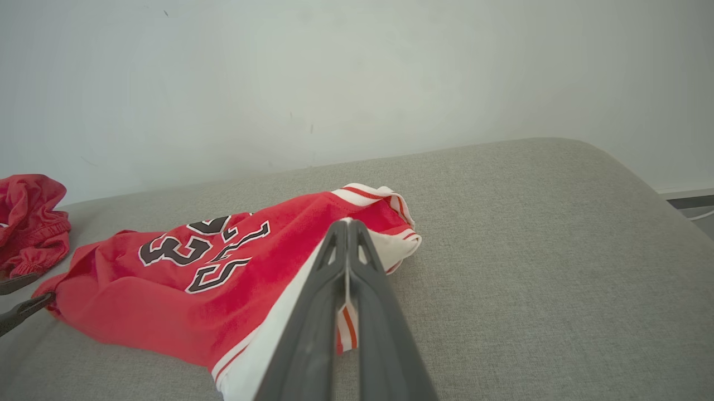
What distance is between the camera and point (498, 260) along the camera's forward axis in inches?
9.29

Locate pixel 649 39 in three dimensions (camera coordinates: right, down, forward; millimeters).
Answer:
(476, -259, 413)

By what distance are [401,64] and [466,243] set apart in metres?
0.343

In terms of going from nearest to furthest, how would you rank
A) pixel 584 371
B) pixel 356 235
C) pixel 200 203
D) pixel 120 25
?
pixel 356 235, pixel 584 371, pixel 200 203, pixel 120 25

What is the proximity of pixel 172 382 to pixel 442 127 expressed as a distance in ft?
1.740

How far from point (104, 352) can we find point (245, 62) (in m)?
0.450

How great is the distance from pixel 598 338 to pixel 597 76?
0.481 metres

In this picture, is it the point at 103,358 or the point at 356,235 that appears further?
the point at 103,358

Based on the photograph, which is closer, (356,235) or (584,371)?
(356,235)

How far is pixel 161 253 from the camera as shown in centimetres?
25.6

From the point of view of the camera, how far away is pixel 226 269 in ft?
0.734

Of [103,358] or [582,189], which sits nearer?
[103,358]

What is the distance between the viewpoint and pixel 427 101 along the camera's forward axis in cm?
50.1

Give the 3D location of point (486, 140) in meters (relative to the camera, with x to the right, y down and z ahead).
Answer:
(0.259, -0.118, 0.544)

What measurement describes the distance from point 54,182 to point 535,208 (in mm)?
617

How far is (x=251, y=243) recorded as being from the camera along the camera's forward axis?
0.788ft

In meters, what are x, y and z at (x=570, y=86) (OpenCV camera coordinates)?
(0.376, -0.198, 0.469)

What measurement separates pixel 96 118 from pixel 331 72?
0.516 metres

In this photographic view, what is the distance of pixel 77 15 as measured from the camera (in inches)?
17.30

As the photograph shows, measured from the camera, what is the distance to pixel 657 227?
244mm

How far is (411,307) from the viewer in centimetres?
21.5

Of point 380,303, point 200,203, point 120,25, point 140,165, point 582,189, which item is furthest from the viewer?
point 140,165

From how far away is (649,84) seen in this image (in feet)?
1.494
